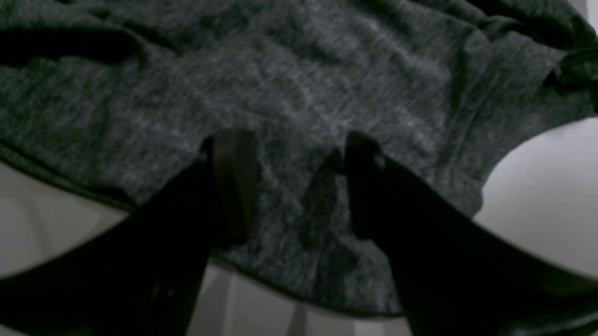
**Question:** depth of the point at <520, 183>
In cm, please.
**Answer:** 12.2 centimeters

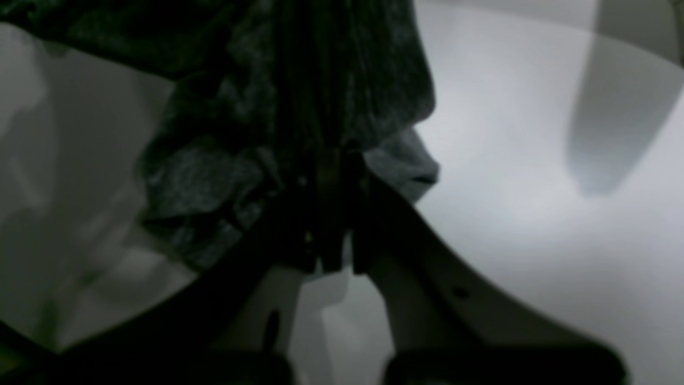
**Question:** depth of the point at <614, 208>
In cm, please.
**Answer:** 24.9 centimeters

